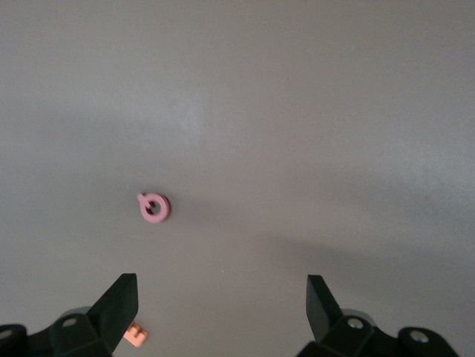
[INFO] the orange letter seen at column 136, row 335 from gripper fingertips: 250 millimetres
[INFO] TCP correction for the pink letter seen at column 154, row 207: Left by 89 millimetres / up by 17 millimetres
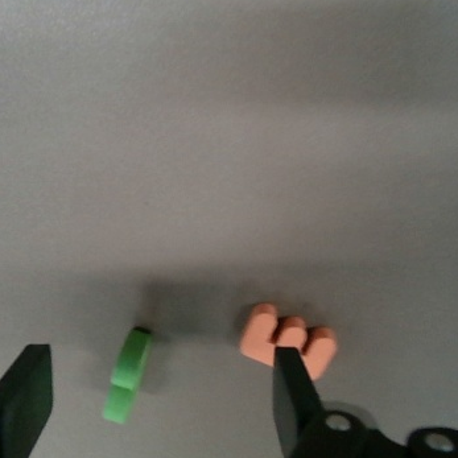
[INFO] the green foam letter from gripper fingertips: 26 millimetres
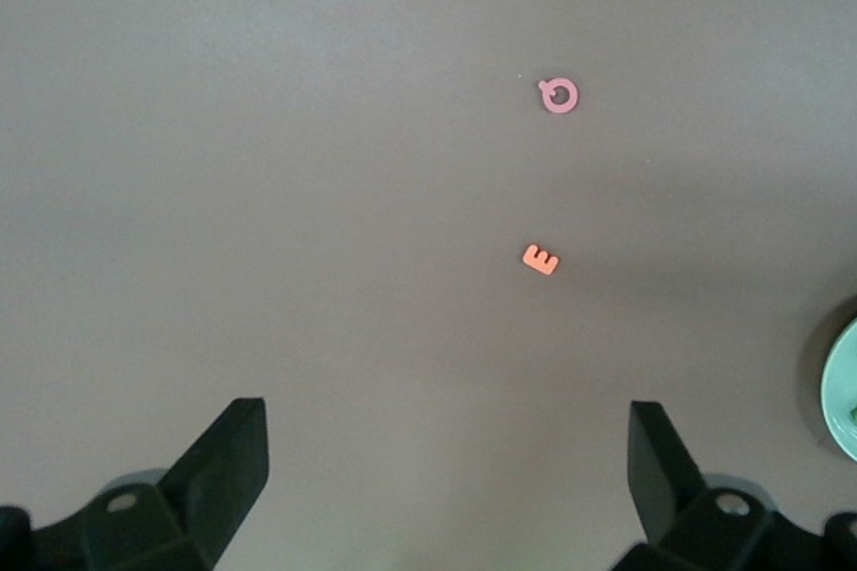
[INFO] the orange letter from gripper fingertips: 445 millimetres
